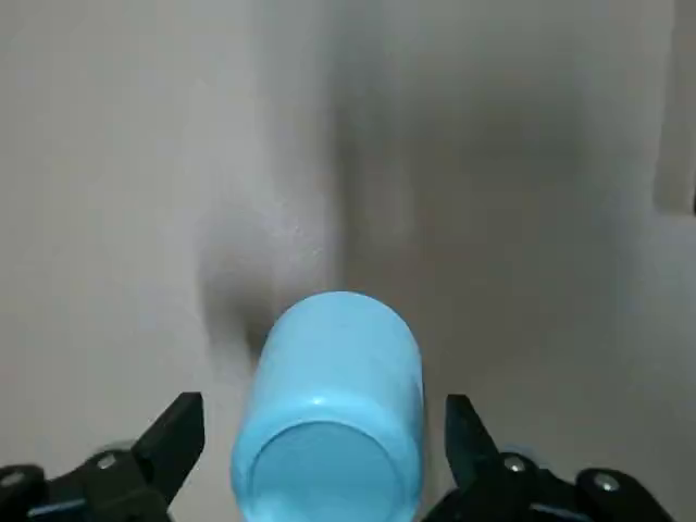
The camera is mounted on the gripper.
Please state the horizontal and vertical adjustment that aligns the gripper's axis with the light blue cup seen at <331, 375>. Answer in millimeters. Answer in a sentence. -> Move 3 millimetres to the right and 23 millimetres up to align with the light blue cup seen at <331, 375>.
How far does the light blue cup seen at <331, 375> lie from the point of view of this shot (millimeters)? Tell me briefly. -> Looks like 122 millimetres.
